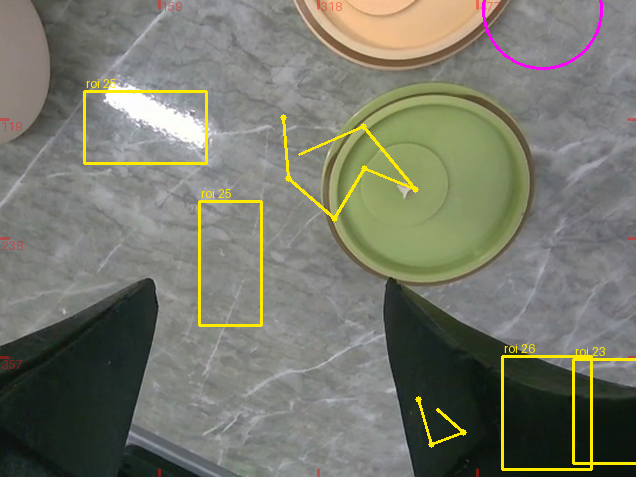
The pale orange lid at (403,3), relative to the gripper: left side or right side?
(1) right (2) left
(1)

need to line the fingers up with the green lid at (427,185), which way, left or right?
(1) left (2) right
(2)

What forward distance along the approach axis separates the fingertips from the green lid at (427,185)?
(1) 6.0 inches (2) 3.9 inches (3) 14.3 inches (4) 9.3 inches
(2)

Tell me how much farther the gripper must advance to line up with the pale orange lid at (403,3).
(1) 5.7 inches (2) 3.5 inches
(1)

